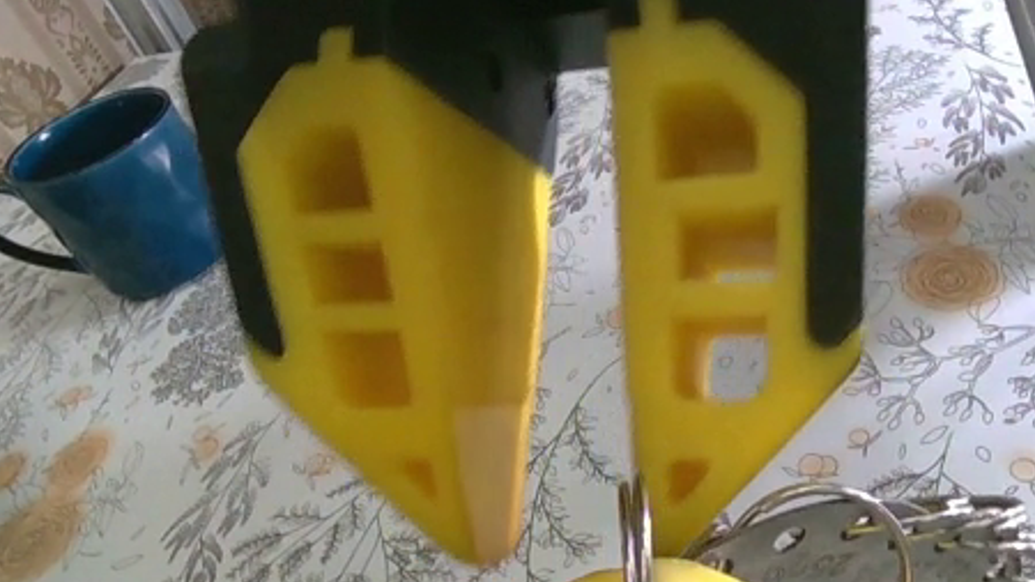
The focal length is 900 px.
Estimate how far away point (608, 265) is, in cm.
42.2
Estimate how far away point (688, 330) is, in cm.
9.8
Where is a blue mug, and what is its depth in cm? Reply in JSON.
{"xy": [106, 173], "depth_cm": 43.6}
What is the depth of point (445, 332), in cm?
10.5
